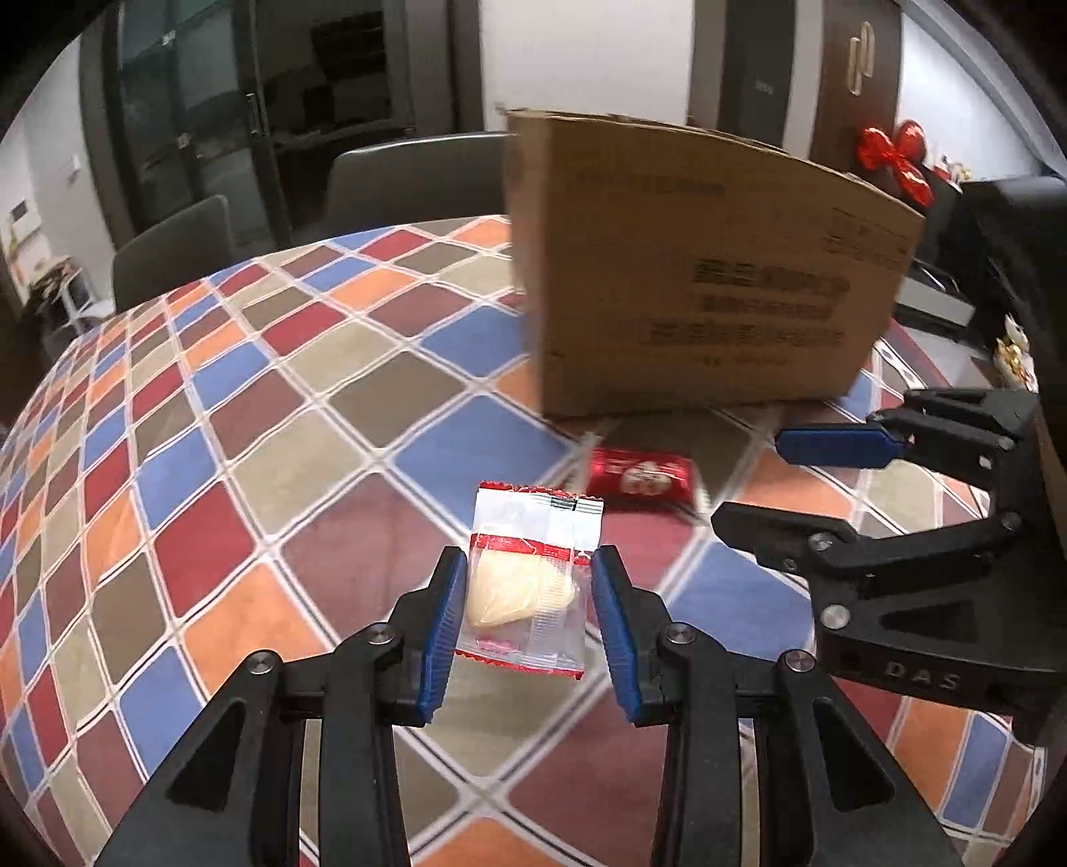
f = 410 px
Which vertical direction in the frame gets the cardboard box at pixel (687, 266) over to the red wrapper? down
Is the red wrapper narrow enough to fit between gripper fingers opened all the way to 1 centimeter? no
